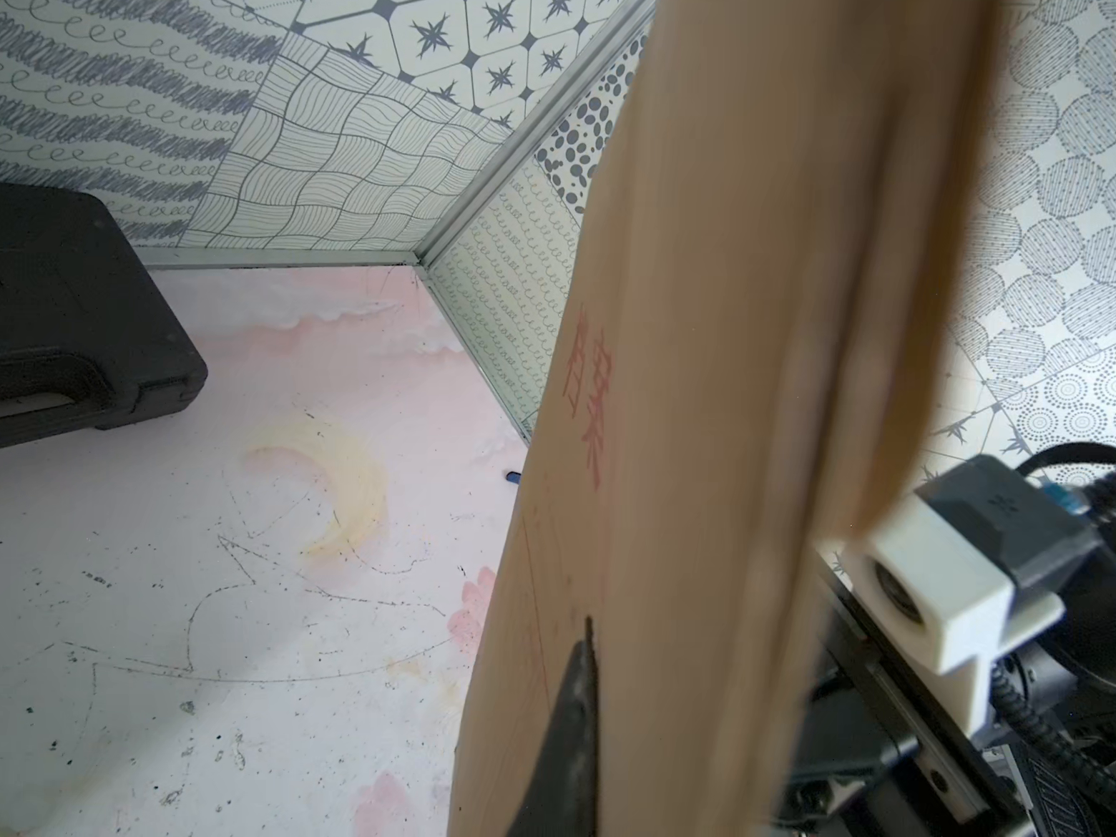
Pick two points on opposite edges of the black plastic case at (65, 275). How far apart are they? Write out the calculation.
True size ≈ 19.9 cm
Opposite edges: (65, 189), (65, 433)
Apparent size = 433 − 189 = 244 px
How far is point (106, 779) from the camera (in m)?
0.310
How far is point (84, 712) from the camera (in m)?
0.317
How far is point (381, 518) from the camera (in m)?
0.549
